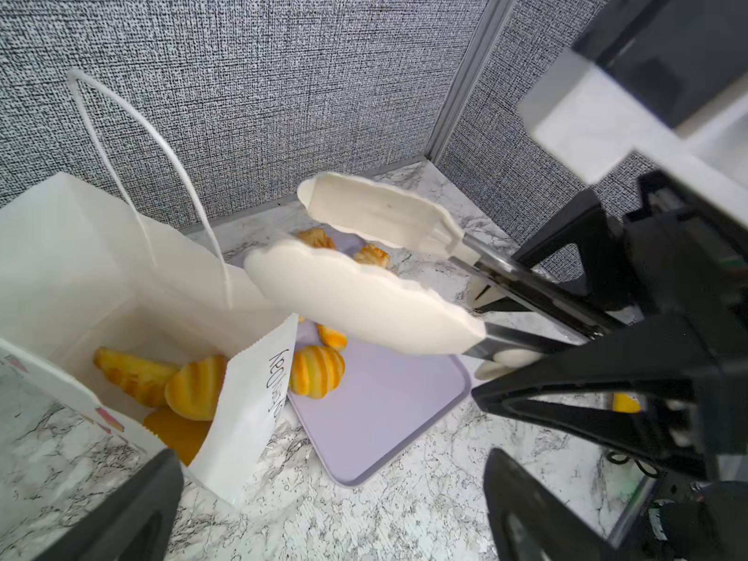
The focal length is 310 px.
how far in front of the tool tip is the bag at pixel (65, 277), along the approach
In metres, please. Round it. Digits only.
0.19
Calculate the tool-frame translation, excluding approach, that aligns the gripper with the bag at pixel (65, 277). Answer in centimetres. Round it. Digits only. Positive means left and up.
[23, -3]
